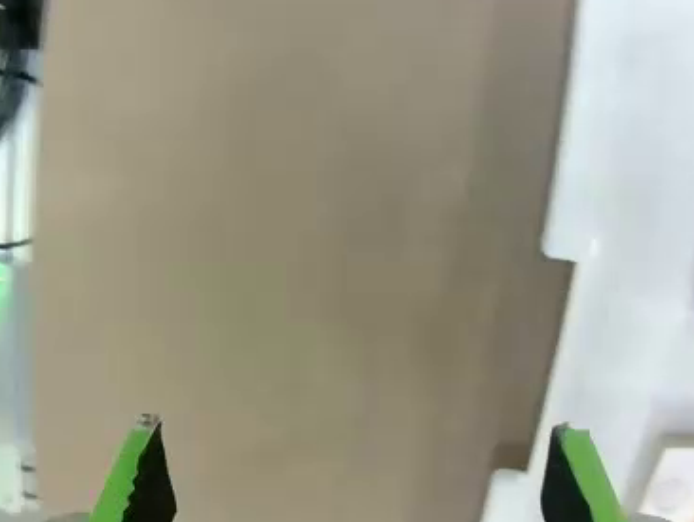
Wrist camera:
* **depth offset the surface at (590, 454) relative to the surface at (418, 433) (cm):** -20.1
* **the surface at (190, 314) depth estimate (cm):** 33.6
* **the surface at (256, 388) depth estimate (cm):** 33.8
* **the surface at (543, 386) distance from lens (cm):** 31.2
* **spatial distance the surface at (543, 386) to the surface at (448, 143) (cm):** 12.1
